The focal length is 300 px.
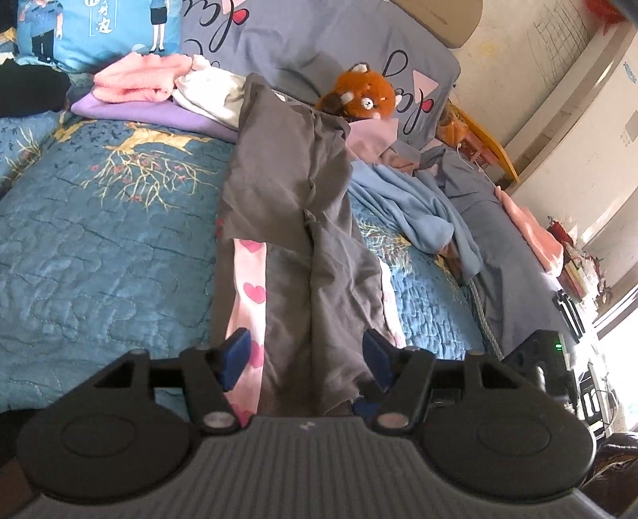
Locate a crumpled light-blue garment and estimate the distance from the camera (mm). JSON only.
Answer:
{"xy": [419, 203], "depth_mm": 569}

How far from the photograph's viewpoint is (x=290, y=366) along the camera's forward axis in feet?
0.745

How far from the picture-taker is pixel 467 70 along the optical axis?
2.697 ft

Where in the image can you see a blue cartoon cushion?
(104, 31)

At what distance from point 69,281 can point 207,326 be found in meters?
0.124

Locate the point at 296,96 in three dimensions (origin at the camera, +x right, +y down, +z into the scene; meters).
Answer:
(-0.024, -0.422, 0.675)

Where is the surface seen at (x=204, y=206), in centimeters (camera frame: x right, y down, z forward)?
(-11.1, -6.1, 30.7)

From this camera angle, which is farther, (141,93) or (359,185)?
(359,185)

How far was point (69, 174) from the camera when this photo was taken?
0.237 metres

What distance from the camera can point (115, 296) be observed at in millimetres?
196

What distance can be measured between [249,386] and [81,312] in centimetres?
13.9

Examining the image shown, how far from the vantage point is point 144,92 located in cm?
33.7

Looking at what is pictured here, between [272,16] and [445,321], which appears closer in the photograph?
[445,321]

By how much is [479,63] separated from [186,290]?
1.224 metres

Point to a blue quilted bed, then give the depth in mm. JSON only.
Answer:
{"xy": [99, 239], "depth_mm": 217}

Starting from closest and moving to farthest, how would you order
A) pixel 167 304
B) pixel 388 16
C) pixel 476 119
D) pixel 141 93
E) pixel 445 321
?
pixel 167 304, pixel 141 93, pixel 445 321, pixel 388 16, pixel 476 119

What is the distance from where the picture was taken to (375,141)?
63.4cm

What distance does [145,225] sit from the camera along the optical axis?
252 mm

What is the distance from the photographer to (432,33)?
625mm

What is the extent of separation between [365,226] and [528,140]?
3.133 feet

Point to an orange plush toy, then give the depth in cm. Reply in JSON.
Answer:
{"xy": [359, 95], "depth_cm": 56.6}
